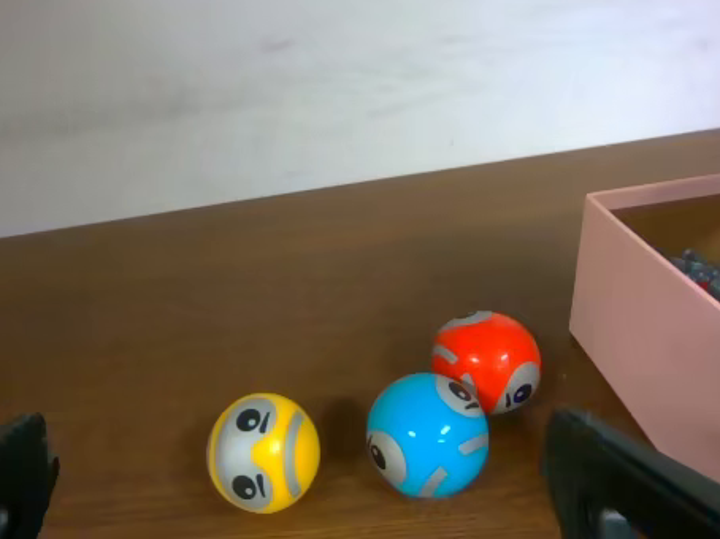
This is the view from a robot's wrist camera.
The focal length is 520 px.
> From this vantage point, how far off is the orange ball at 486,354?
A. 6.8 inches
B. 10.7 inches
B.
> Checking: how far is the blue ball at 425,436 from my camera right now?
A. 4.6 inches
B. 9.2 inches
B.
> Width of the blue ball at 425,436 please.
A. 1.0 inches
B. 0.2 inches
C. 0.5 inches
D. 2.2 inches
D.
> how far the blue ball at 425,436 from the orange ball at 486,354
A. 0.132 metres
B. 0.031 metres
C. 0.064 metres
C.
